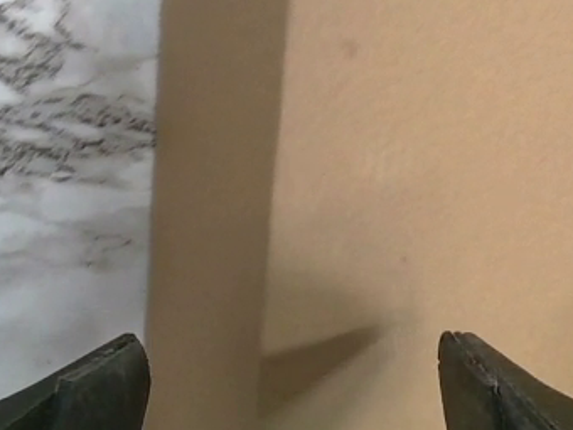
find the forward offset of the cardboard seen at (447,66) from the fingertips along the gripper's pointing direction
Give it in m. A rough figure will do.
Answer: around 0.05 m
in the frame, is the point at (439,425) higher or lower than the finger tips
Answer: lower
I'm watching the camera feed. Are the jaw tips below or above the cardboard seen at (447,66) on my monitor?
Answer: below
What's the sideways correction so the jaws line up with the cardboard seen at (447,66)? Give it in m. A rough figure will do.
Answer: 0.04 m to the right
